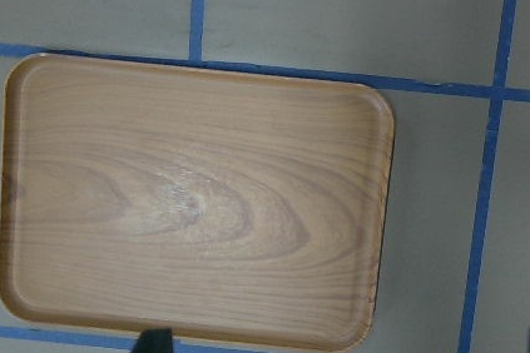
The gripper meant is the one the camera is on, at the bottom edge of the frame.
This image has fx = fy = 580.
### How far are the tips of the gripper jaws from the wooden tray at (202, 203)?
332mm

